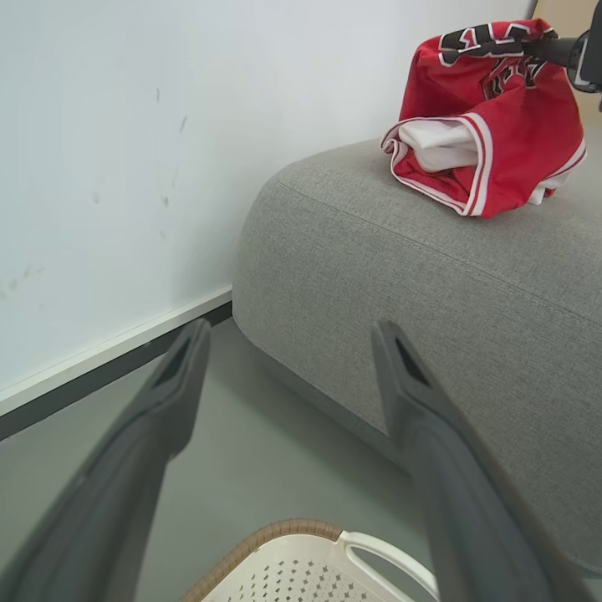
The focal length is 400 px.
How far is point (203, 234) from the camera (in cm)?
59.5
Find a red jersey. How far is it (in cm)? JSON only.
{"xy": [497, 142], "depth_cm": 36.2}
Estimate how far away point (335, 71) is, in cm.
64.9
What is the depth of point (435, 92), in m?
0.41
